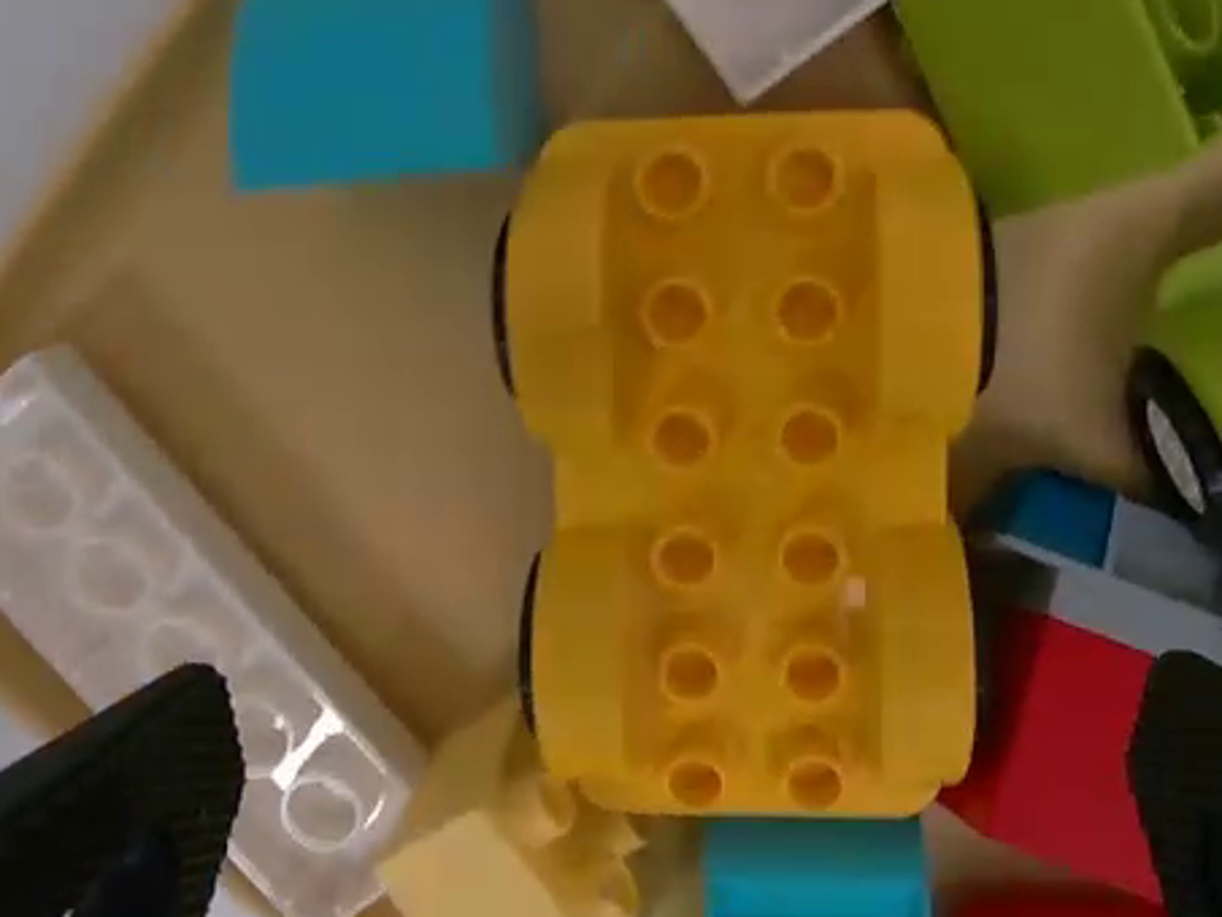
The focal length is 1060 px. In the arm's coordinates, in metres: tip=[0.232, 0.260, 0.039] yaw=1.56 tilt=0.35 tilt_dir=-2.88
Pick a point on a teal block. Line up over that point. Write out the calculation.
Teal block: at (820, 896)
Where the gripper would land: (716, 574)
Offset right in the image ≈ 0.014 m
Offset up in the image ≈ -0.052 m
Image right, in the arm's axes = (cos(yaw), sin(yaw)) = (cos(1.56), sin(1.56)) = (0.011, 1.000)
Image up, in the arm's axes = (-sin(yaw), cos(yaw)) = (-1.000, 0.011)
Move = offset right × image right + offset up × image up = 0.014 × (0.011, 1.000) + (-0.052) × (-1.000, 0.011) = (0.052, 0.013) m
Target = tip + move = (0.232, 0.260) + (0.052, 0.013) = (0.284, 0.273) m
Length of the move = √(0.052² + 0.013²) = 0.054 m
Lined up already (within 0.02 m)? 0.054 ≥ 0.02, so no
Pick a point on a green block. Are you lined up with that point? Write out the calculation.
Green block: at (1093, 41)
Where the gripper would land: (716, 574)
Offset right in the image ≈ 0.043 m
Offset up in the image ≈ 0.063 m
Image right, in the arm's axes = (cos(yaw), sin(yaw)) = (cos(1.56), sin(1.56)) = (0.011, 1.000)
Image up, in the arm's axes = (-sin(yaw), cos(yaw)) = (-1.000, 0.011)
Move = offset right × image right + offset up × image up = 0.043 × (0.011, 1.000) + 0.063 × (-1.000, 0.011) = (-0.063, 0.044) m
Target = tip + move = (0.232, 0.260) + (-0.063, 0.044) = (0.169, 0.304) m
Length of the move = √((-0.063)² + 0.044²) = 0.077 m
Lined up (within 0.02 m)? 0.077 ≥ 0.02, so no
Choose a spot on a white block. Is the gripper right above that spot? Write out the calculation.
White block: at (177, 623)
Where the gripper would land: (716, 574)
Offset right in the image ≈ -0.086 m
Offset up in the image ≈ -0.018 m
Image right, in the arm's axes = (cos(yaw), sin(yaw)) = (cos(1.56), sin(1.56)) = (0.011, 1.000)
Image up, in the arm's axes = (-sin(yaw), cos(yaw)) = (-1.000, 0.011)
Move = offset right × image right + offset up × image up = -0.086 × (0.011, 1.000) + (-0.018) × (-1.000, 0.011) = (0.017, -0.086) m
Target = tip + move = (0.232, 0.260) + (0.017, -0.086) = (0.249, 0.174) m
Length of the move = √(0.017² + (-0.086)²) = 0.088 m
Lined up (within 0.02 m)? 0.088 ≥ 0.02, so no
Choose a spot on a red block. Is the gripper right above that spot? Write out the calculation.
Red block: at (1066, 745)
Where the gripper would land: (716, 574)
Offset right in the image ≈ 0.046 m
Offset up in the image ≈ -0.027 m
Image right, in the arm's axes = (cos(yaw), sin(yaw)) = (cos(1.56), sin(1.56)) = (0.011, 1.000)
Image up, in the arm's axes = (-sin(yaw), cos(yaw)) = (-1.000, 0.011)
Move = offset right × image right + offset up × image up = 0.046 × (0.011, 1.000) + (-0.027) × (-1.000, 0.011) = (0.028, 0.046) m
Target = tip + move = (0.232, 0.260) + (0.028, 0.046) = (0.260, 0.306) m
Length of the move = √(0.028² + 0.046²) = 0.054 m
Lined up (within 0.02 m)? 0.054 ≥ 0.02, so no
